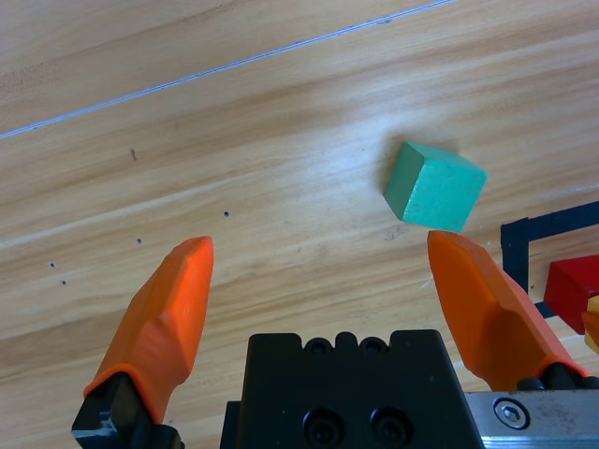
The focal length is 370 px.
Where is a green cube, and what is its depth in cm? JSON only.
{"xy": [435, 186], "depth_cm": 21.0}
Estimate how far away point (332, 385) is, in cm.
6.7
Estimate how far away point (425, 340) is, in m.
0.076
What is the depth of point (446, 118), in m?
0.233
